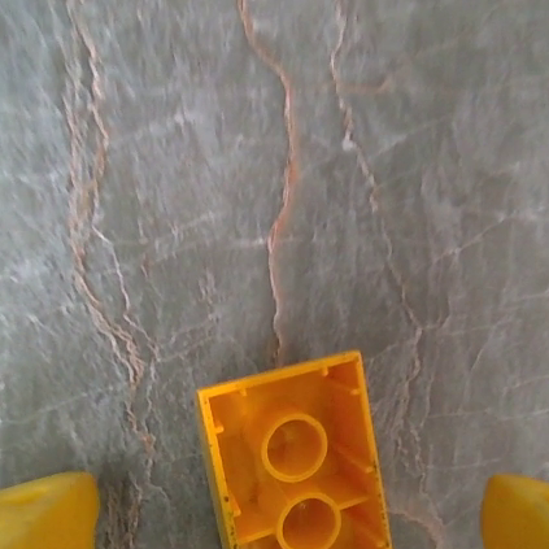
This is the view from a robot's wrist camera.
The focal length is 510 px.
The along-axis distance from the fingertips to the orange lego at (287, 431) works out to 14mm.
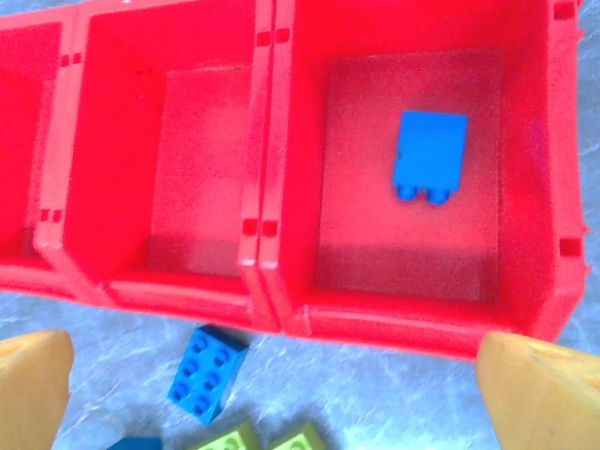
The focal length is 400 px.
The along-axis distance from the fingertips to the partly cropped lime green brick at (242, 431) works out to 85mm.
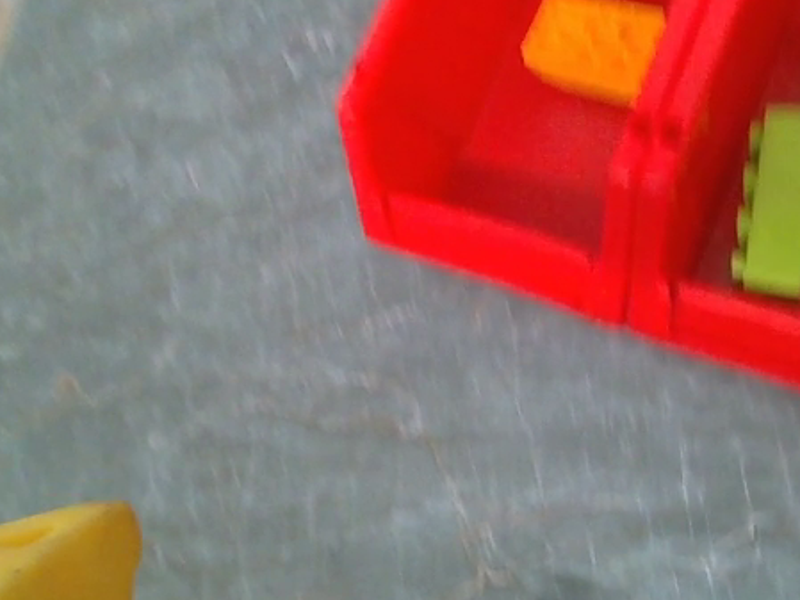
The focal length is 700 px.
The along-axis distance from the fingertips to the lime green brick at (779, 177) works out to 159mm.
